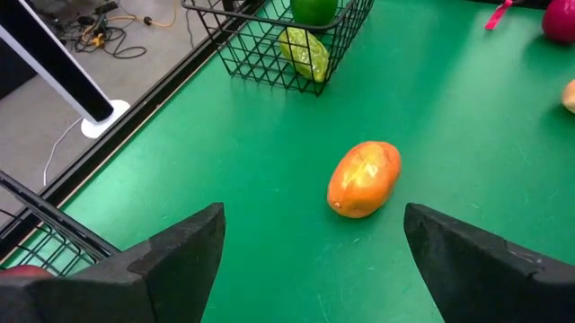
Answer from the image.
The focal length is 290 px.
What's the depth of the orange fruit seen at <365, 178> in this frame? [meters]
Approx. 0.270 m

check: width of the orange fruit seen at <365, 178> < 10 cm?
Yes

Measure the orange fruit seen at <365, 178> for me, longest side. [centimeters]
Approx. 8.4 cm

